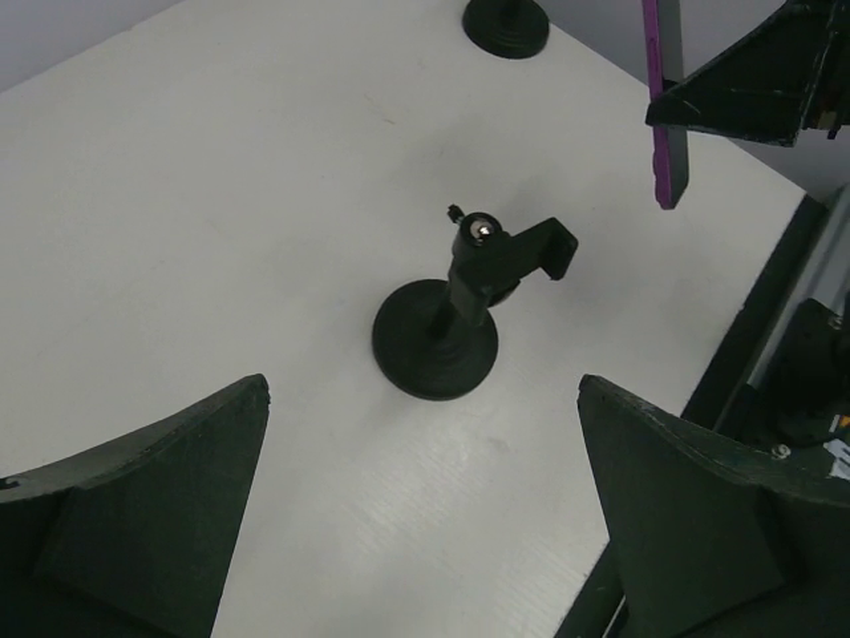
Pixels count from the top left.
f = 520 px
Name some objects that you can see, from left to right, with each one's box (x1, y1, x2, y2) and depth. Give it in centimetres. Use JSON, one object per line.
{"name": "black round base", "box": [372, 279, 498, 400], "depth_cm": 44.3}
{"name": "black phone stand", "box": [372, 206, 578, 400], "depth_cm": 45.2}
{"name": "black round base", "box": [462, 0, 550, 60], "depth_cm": 64.1}

